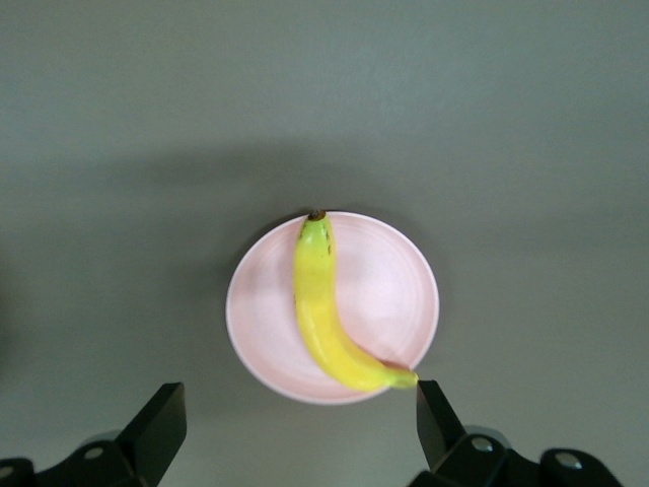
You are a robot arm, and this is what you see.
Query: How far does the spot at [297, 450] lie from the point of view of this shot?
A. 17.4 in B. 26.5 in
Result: A
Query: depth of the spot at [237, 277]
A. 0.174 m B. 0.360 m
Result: B
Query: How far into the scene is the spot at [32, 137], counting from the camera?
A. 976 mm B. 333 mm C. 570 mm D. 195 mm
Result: B
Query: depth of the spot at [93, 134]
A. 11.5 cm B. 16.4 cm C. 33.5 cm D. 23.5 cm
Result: C
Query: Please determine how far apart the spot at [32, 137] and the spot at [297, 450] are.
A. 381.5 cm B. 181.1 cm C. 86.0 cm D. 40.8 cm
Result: D
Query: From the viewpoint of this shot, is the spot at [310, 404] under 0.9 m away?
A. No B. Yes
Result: B
